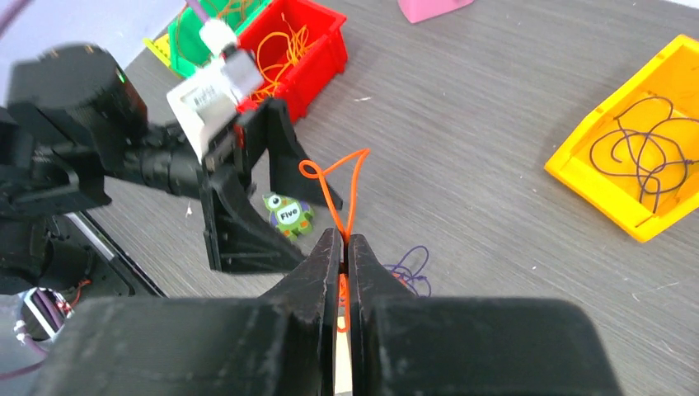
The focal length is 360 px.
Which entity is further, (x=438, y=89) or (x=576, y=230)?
(x=438, y=89)

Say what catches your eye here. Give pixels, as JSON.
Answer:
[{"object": "orange strand", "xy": [334, 192]}]

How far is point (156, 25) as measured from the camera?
0.71 metres

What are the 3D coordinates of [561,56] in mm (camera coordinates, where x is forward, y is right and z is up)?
(471, 280, 190)

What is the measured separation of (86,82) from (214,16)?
0.40 meters

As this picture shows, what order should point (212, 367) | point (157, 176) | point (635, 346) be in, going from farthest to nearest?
point (635, 346) > point (157, 176) > point (212, 367)

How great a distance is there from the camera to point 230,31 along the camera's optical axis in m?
0.25

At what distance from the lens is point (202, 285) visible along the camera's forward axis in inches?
17.96

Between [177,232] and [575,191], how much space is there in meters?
0.50

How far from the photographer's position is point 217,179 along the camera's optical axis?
0.24 m

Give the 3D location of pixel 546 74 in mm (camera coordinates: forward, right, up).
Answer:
(466, 257, 164)

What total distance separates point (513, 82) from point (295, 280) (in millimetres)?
477

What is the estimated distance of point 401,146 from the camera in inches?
18.52

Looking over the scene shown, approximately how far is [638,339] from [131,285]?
1.938 ft

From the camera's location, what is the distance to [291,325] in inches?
1.67

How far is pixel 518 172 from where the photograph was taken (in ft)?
1.40

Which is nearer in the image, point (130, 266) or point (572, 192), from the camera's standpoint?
point (572, 192)

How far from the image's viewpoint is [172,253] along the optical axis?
48.2cm
